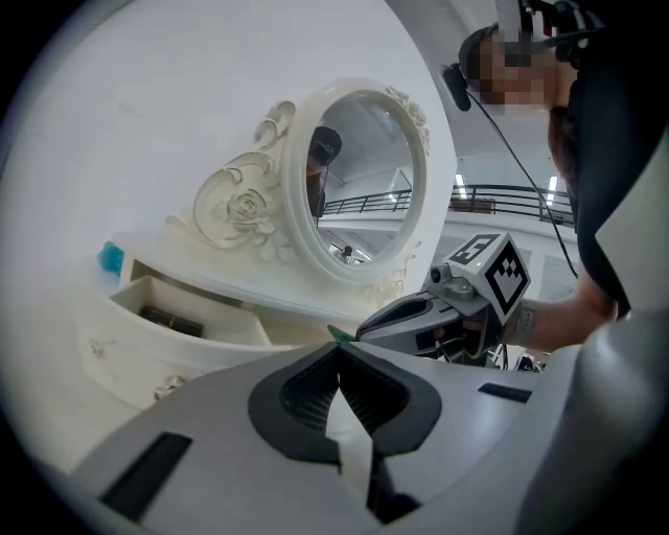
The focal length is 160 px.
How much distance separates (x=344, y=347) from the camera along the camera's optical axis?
9.6 cm

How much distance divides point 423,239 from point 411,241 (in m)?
0.127

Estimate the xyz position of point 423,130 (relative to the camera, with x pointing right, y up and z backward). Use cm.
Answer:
(33.5, 51.1, -43.3)

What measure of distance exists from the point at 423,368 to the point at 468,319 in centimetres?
9.3

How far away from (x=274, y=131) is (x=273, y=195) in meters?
0.123

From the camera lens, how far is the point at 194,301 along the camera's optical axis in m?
0.146

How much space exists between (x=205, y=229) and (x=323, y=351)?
0.856 ft

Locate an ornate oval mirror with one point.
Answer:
[360, 177]

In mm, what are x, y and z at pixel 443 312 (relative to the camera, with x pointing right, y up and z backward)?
(104, -44, -129)

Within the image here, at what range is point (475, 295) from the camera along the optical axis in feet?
0.394

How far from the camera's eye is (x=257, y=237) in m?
0.268

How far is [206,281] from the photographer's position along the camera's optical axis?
0.132 m

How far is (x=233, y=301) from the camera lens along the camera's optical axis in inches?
6.99

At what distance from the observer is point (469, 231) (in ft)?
6.559

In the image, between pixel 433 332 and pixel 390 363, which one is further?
pixel 433 332

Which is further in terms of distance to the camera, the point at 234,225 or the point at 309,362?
the point at 234,225

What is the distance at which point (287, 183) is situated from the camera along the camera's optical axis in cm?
26.5

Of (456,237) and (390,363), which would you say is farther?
(456,237)
